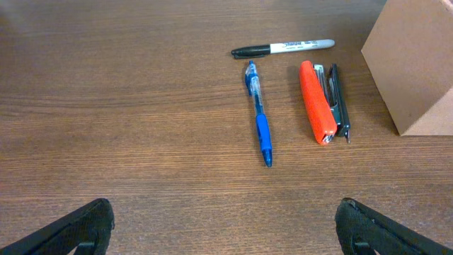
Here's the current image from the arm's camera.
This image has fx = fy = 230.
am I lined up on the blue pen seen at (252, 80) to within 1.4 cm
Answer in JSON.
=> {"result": false}
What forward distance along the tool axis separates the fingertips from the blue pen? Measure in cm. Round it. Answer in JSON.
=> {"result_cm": 20}
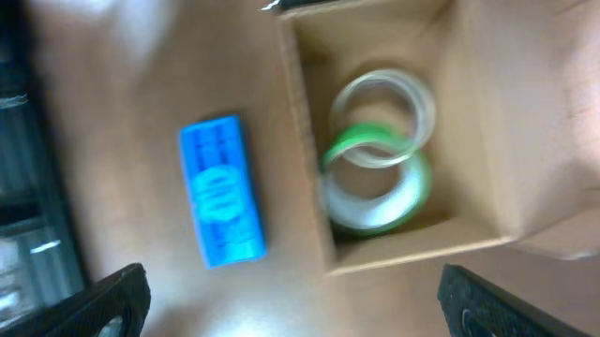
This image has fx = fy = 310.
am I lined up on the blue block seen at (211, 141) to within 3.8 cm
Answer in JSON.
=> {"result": false}
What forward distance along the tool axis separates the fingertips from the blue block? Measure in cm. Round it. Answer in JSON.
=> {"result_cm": 21}
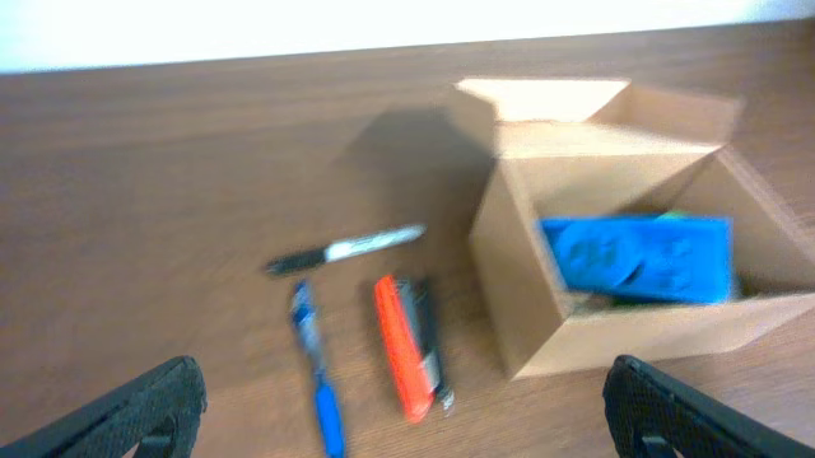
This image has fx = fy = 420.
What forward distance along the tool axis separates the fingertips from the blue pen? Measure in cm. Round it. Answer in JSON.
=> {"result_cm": 18}
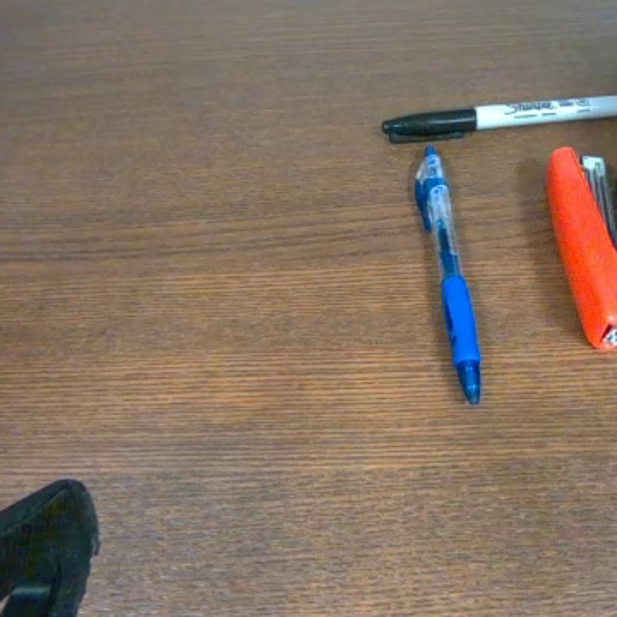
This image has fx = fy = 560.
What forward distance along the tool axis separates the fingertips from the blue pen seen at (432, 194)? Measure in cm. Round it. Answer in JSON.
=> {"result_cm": 20}
